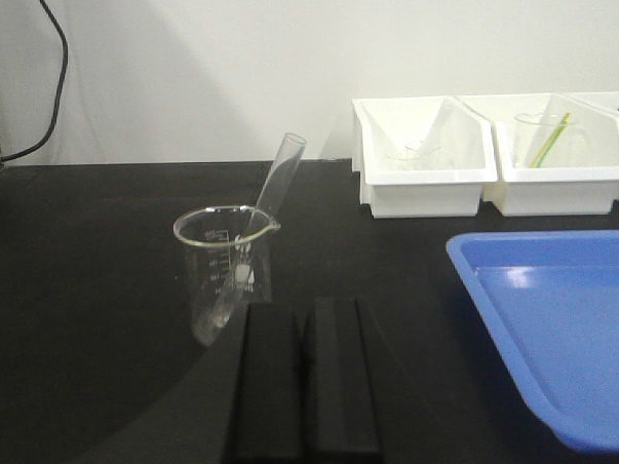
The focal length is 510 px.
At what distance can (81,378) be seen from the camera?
1.286 ft

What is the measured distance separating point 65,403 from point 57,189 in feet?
1.626

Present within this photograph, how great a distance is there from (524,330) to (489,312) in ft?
0.175

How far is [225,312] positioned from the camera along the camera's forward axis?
40.8 cm

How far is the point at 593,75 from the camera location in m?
0.827

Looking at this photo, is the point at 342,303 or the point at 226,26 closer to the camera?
the point at 342,303

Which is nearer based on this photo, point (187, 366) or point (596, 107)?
point (187, 366)

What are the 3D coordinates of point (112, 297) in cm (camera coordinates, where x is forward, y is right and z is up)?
(49.4, -19.0, -6.3)

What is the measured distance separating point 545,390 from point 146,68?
0.739m

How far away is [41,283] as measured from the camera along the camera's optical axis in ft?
1.709

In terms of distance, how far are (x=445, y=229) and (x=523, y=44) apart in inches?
15.64

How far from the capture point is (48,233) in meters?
0.632

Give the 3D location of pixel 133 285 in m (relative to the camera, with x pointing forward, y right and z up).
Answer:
(0.514, -0.177, -0.054)

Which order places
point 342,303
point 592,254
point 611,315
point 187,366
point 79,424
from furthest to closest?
point 592,254 → point 611,315 → point 187,366 → point 79,424 → point 342,303

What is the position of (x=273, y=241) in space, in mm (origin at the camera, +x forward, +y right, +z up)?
(595, -42, -12)

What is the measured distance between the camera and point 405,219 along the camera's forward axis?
0.639 meters

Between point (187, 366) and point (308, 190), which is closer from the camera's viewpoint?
point (187, 366)

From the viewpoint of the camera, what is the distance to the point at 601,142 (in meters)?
0.635

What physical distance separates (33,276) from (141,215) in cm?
17.2

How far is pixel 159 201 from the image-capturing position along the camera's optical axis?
2.368 ft

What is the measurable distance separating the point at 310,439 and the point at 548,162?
70.9 cm

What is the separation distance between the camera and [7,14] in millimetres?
790

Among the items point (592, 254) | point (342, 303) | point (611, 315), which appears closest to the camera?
point (342, 303)
